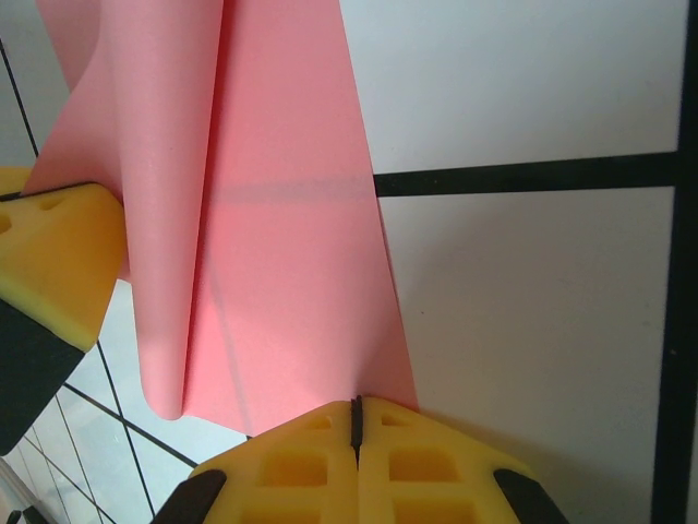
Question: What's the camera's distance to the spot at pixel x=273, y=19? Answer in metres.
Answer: Depth: 0.076 m.

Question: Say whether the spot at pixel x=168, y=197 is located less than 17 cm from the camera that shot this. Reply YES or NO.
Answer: YES

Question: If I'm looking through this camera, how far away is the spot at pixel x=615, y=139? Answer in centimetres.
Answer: It's about 5.2 cm away.

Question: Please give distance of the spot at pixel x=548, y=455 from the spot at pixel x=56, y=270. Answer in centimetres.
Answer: ~10.7 cm

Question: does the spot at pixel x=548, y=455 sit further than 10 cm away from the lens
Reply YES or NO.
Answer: NO

